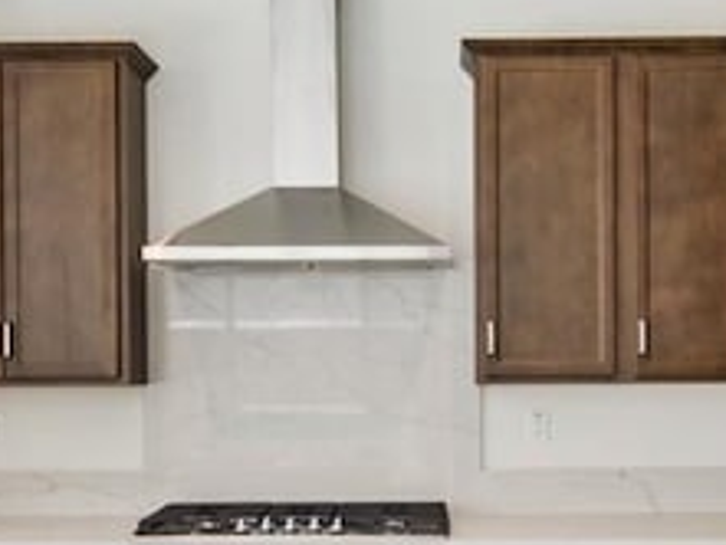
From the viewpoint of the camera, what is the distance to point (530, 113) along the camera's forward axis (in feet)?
13.2

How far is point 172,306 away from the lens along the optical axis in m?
4.41

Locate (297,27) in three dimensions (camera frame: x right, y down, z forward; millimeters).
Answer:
(-198, -754, 4228)

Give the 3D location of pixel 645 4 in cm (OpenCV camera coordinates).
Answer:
(92, -87, 437)

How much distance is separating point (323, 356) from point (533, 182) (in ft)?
3.00

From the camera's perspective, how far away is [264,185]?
4.44 m

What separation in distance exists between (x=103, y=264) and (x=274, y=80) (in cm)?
78

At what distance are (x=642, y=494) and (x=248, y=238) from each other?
1.51 metres

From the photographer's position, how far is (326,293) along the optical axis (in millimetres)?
4378

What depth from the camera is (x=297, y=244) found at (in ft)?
12.9

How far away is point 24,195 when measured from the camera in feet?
13.5

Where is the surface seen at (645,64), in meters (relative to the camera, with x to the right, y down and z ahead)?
(0.85, -0.62, 4.00)

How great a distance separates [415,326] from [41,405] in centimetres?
124

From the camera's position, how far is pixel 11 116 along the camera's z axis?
4.13 m

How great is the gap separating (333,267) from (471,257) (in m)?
0.45

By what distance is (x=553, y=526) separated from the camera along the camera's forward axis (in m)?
3.92

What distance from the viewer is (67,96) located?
4126 millimetres

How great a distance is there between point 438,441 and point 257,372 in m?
0.63
